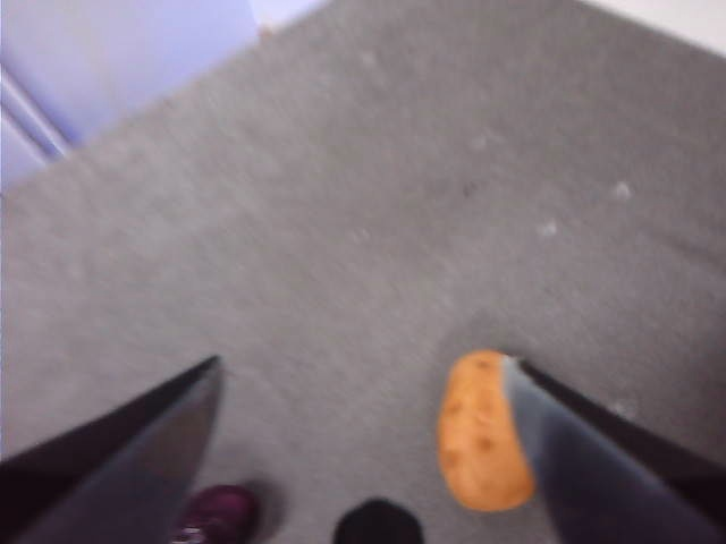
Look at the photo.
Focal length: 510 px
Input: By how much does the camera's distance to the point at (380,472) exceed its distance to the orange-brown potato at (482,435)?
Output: 5.1 cm.
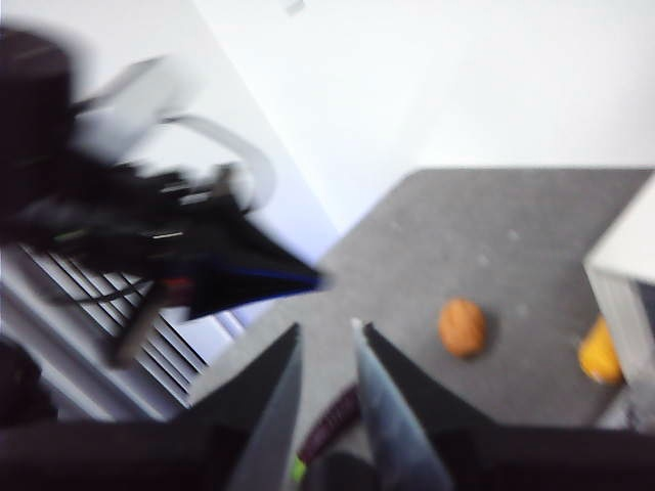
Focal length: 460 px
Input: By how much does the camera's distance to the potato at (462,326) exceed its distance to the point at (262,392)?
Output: 53.8 cm.
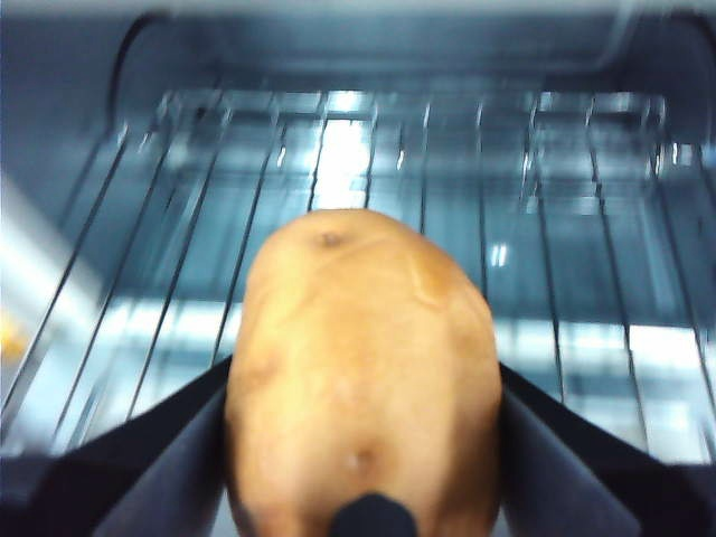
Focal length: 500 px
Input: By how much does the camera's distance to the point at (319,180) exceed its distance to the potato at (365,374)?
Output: 21.5 cm.
